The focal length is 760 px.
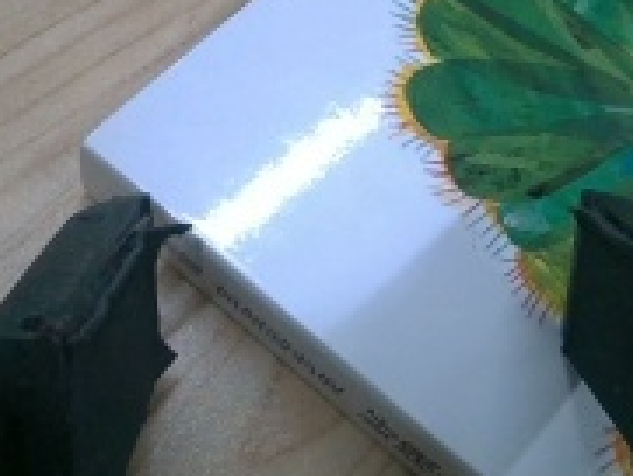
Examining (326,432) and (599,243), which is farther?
(326,432)

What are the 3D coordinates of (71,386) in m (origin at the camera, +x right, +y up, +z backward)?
(-0.021, -0.013, -0.065)

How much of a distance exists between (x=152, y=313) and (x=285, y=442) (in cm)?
3.6

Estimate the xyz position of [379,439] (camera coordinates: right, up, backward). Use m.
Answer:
(0.009, -0.029, -0.113)

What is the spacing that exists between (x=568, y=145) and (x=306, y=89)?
0.131 ft

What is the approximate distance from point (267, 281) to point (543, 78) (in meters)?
0.06

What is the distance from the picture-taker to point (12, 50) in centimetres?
12.6

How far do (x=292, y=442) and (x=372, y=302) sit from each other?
0.02 meters

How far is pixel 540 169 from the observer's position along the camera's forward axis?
0.11m

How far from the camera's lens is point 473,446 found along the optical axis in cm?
10.3

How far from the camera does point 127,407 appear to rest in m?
0.08

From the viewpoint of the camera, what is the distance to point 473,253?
0.326 ft

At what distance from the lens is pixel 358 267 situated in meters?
0.10

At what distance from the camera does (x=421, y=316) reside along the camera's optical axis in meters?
0.11

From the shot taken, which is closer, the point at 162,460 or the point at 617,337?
the point at 617,337

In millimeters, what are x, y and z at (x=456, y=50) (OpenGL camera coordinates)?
(22, 29, -118)

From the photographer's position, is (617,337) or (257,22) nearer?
(617,337)

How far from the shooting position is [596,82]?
0.436ft

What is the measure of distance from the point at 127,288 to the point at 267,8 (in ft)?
0.17

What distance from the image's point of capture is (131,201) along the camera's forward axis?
0.293ft
